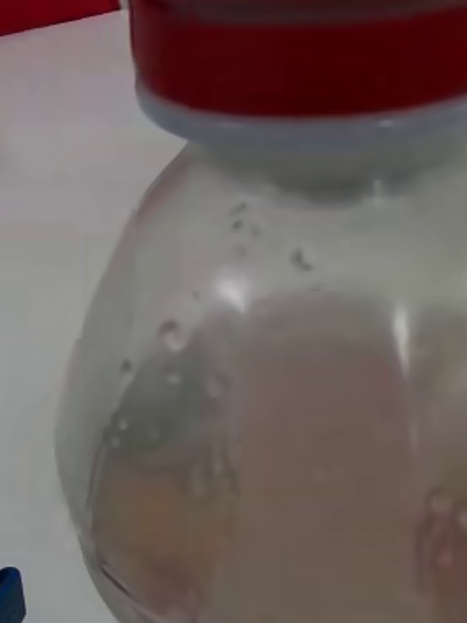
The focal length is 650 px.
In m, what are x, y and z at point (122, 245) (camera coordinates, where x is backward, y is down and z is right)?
(-0.395, -0.038, -0.065)

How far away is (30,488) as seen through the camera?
9.95 inches

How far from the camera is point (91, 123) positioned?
2.081ft

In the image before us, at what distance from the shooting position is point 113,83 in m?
0.74

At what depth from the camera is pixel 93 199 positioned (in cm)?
48.8

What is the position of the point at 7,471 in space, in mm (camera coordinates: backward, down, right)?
(-261, 65, -92)

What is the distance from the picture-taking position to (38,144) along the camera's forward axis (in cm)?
59.4

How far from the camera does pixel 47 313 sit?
36.1cm

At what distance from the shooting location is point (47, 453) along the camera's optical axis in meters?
0.27

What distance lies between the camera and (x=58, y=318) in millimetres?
356

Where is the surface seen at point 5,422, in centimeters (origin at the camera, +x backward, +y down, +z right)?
(-28.7, 4.9, -10.1)

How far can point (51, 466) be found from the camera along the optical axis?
26.2 cm
